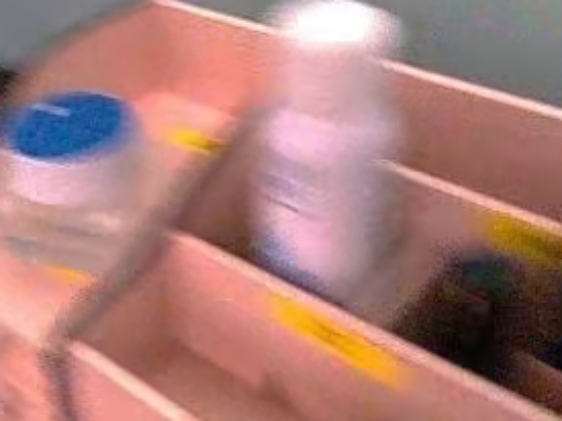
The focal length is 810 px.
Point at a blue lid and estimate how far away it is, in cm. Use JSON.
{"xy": [70, 123], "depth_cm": 31.0}
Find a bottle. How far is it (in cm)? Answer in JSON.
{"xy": [323, 195], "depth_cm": 26.4}
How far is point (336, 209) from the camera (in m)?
0.267
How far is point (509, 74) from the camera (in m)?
0.396
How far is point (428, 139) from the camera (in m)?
0.340
